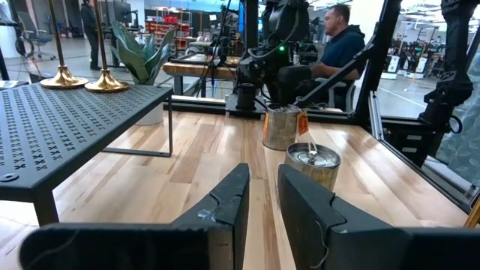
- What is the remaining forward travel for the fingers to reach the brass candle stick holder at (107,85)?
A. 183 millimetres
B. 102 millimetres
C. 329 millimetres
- C
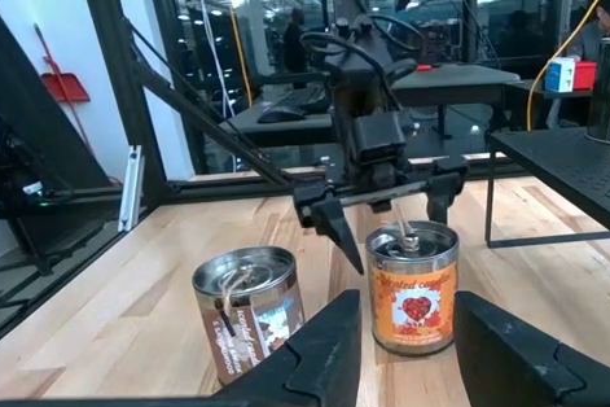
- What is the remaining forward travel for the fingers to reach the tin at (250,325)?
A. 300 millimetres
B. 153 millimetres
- B
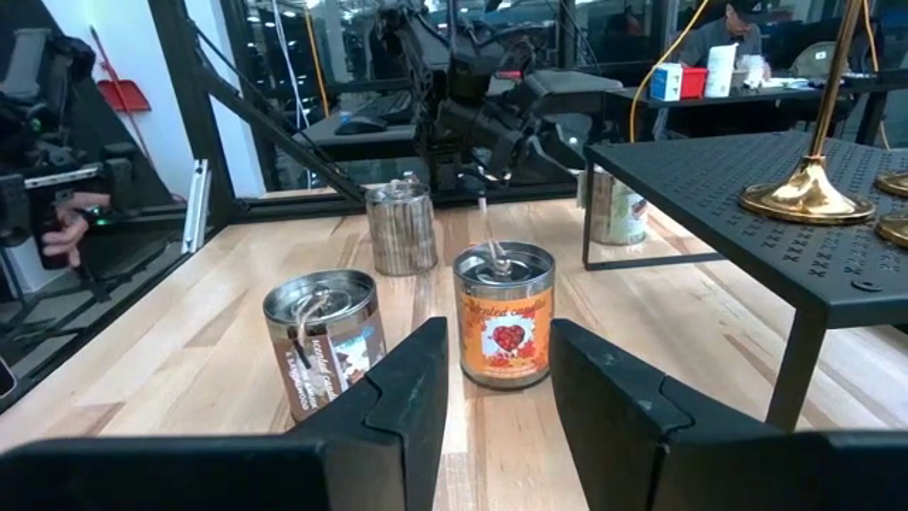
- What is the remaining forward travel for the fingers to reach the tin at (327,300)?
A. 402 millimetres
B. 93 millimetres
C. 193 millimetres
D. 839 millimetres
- C
